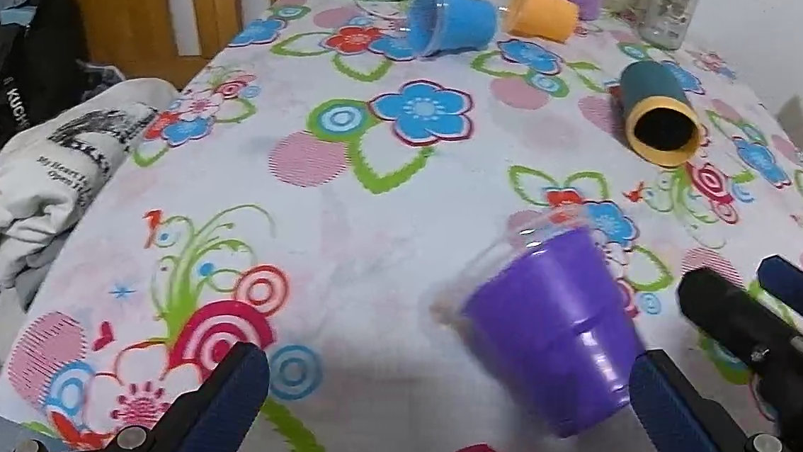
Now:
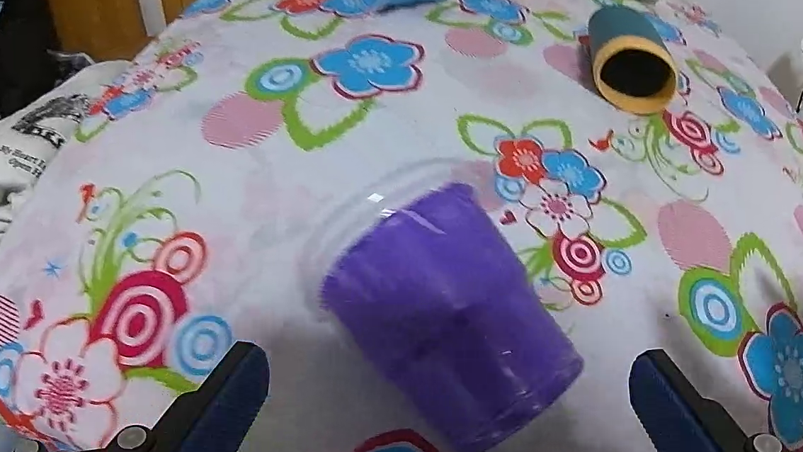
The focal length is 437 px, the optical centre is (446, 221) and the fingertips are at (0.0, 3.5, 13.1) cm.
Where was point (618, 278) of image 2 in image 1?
[650, 318]
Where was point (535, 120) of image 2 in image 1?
[576, 172]
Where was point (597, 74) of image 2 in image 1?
[630, 129]
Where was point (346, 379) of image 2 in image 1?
[428, 402]
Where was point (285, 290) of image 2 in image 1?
[368, 324]
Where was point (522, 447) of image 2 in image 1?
out of view
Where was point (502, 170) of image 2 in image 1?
[550, 219]
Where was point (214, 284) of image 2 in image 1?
[297, 316]
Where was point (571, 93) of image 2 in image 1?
[605, 146]
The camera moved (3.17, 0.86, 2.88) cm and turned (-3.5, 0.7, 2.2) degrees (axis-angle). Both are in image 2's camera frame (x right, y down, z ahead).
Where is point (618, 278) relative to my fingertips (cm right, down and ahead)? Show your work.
In image 1: (650, 318)
Lens distortion: too large to triangulate
Depth: about 20.7 cm
Right of the camera: about 8.7 cm
Down from the camera: about 2.9 cm
From the fingertips = (right, down, depth) - fingertips = (8.7, 2.9, 20.7) - (0.0, 3.5, 13.1) = (8.7, -0.6, 7.6) cm
Between the fingers? no
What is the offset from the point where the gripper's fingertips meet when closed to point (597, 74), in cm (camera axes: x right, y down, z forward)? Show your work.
In image 1: (630, 129)
Lens distortion: too large to triangulate
Depth: about 29.6 cm
Right of the camera: about 11.2 cm
Down from the camera: about -10.9 cm
From the fingertips = (right, down, depth) - fingertips = (11.2, -10.9, 29.6) - (0.0, 3.5, 13.1) = (11.2, -14.4, 16.5) cm
Between the fingers? no
